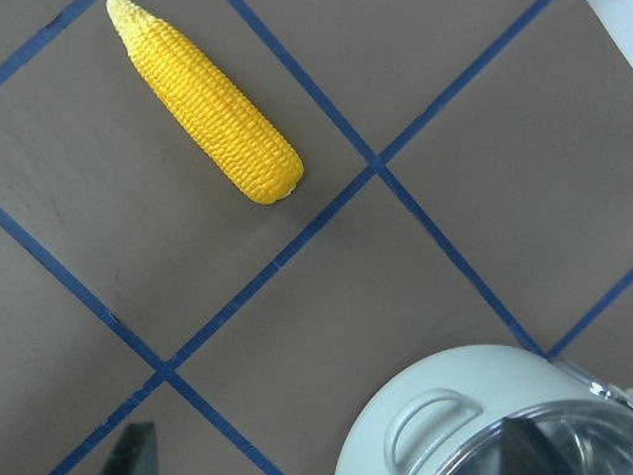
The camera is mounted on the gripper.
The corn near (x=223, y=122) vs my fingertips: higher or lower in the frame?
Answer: The corn near (x=223, y=122) is higher in the frame.
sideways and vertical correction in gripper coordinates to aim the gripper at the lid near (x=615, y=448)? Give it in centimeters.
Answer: Aligning the claw with the lid near (x=615, y=448) in gripper coordinates takes 23.7 cm to the right and 13.1 cm down.
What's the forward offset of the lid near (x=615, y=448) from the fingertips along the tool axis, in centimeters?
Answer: Along where the gripper points, the separation between its tips and the lid near (x=615, y=448) is 24.4 cm.
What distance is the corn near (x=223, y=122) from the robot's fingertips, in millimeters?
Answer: The Euclidean distance from the gripper fingertips to the corn near (x=223, y=122) is 270 mm.
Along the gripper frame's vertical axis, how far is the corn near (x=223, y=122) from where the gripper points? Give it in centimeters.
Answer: The TCP, moving up or down in the gripper's own frame to center on the corn near (x=223, y=122), needs to go 10.8 cm up.
